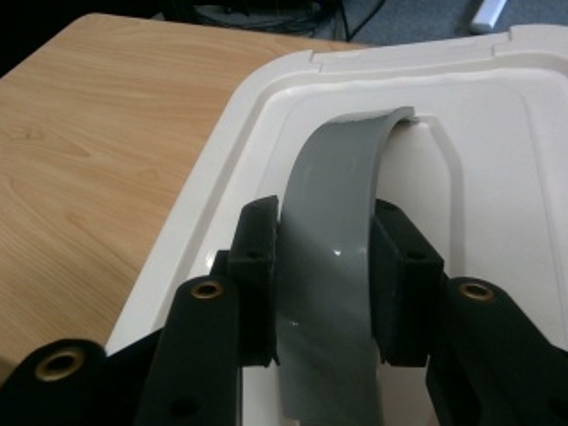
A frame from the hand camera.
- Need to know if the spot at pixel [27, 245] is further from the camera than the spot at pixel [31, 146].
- No.
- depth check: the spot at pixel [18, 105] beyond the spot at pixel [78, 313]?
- Yes.
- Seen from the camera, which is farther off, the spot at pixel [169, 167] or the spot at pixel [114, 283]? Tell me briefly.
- The spot at pixel [169, 167] is further away.
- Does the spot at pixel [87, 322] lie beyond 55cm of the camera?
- No.
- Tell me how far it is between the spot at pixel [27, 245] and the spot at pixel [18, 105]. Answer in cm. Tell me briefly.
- Around 21cm.
